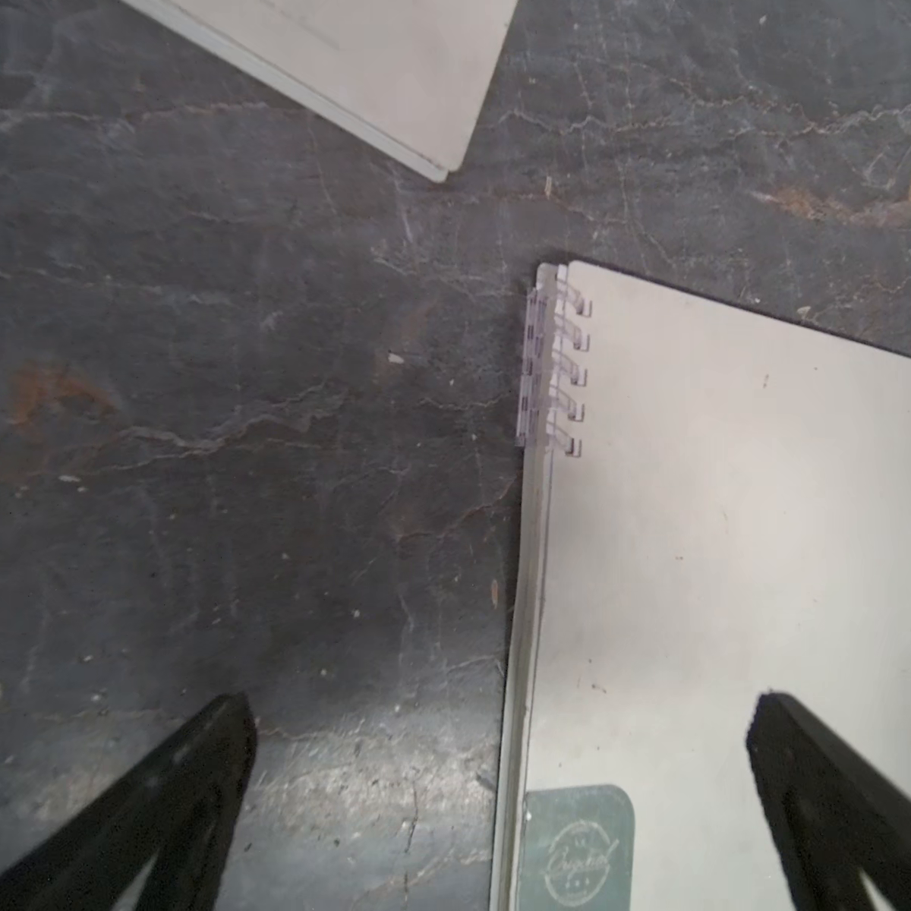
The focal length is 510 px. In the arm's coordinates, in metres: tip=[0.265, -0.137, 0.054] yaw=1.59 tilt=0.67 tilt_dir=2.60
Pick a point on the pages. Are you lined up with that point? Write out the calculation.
Pages: at (519, 614)
Going straight down, the gripper lands at: (429, 658)
Gap right in the picture ≈ 0.026 m
Gap up in the picture ≈ 0.008 m
Picture right, in the arm's axes = (cos(yaw), sin(yaw)) = (cos(1.59), sin(1.59)) = (-0.019, 1.000)
Picture up, in the arm's axes = (-sin(yaw), cos(yaw)) = (-1.000, -0.019)
Move = gap right × picture right + gap up × picture up = 0.026 × (-0.019, 1.000) + 0.008 × (-1.000, -0.019) = (-0.008, 0.026) m
New position = tip + move = (0.265, -0.137) + (-0.008, 0.026) = (0.257, -0.111) m
Distance to move = √((-0.008)² + 0.026²) = 0.027 m
Lined up (within 0.02 m)? 0.027 ≥ 0.02, so no
